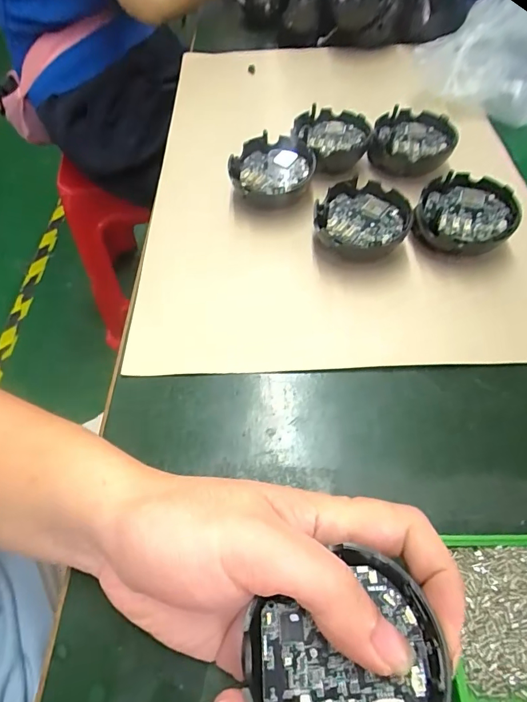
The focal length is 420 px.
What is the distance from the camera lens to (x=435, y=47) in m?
0.41

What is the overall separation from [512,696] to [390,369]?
167mm

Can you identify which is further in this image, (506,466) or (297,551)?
(506,466)

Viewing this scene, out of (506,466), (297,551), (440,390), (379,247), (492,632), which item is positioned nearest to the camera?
(297,551)

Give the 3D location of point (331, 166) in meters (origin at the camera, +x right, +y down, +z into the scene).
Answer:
(0.061, -0.166, 0.380)

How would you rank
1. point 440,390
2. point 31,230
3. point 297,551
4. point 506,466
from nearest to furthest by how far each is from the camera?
point 297,551 < point 506,466 < point 440,390 < point 31,230

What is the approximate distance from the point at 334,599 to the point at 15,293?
1.47m

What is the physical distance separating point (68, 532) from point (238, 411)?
0.377ft

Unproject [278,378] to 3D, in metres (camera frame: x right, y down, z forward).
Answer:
(0.010, 0.018, 0.277)

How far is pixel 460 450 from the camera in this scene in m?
0.24

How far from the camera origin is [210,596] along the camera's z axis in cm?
14.8

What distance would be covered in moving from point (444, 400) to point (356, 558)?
0.13 m

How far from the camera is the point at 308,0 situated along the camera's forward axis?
0.52 metres

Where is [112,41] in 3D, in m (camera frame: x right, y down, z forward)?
(-0.229, -0.470, 0.638)

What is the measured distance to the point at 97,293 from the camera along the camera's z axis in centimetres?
104.4

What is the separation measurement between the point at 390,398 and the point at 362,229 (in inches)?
5.09

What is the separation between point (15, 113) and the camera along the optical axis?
2.421 ft

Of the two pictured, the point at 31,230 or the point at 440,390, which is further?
the point at 31,230

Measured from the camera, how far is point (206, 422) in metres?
0.27

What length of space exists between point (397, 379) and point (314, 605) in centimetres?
16.0

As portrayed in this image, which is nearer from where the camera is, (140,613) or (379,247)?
(140,613)

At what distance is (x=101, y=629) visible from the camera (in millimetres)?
203

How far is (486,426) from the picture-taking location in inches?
9.81
